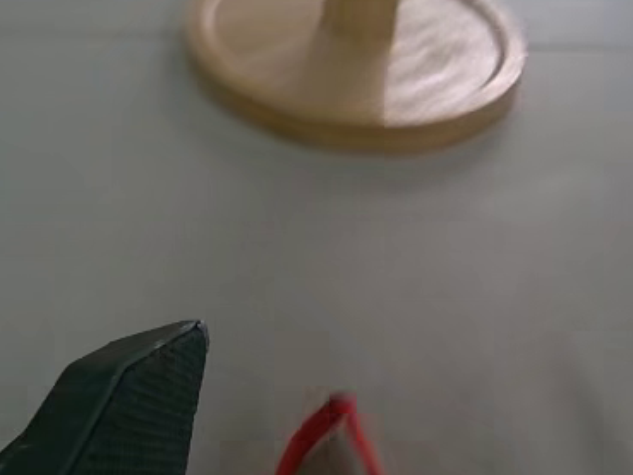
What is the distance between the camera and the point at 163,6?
9.72 inches

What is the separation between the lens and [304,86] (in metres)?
0.21

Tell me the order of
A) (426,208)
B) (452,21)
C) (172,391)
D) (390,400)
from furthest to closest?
1. (452,21)
2. (426,208)
3. (390,400)
4. (172,391)

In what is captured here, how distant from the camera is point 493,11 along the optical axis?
250mm

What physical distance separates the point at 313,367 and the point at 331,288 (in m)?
0.03

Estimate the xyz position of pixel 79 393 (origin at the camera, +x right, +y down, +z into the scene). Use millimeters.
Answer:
(-25, 17, 73)

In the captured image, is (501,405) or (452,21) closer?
(501,405)

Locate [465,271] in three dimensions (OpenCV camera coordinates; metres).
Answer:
(0.037, 0.009, 0.167)

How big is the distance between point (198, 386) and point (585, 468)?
8.0 centimetres

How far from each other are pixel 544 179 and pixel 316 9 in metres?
0.10

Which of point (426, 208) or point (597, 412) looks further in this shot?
point (426, 208)

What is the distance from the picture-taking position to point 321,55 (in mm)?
226

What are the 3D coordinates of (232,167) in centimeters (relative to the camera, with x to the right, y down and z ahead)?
(-2.3, -1.9, 19.1)

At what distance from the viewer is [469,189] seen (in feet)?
0.63

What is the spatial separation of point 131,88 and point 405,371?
0.409 feet

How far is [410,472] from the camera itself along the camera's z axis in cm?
12.4

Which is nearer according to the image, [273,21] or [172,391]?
[172,391]

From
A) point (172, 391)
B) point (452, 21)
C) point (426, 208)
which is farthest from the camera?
point (452, 21)

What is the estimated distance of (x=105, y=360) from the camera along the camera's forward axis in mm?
79

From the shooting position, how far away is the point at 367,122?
0.20m

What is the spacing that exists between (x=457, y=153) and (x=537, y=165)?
25 millimetres

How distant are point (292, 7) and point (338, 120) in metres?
0.07

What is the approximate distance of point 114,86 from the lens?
0.21 metres
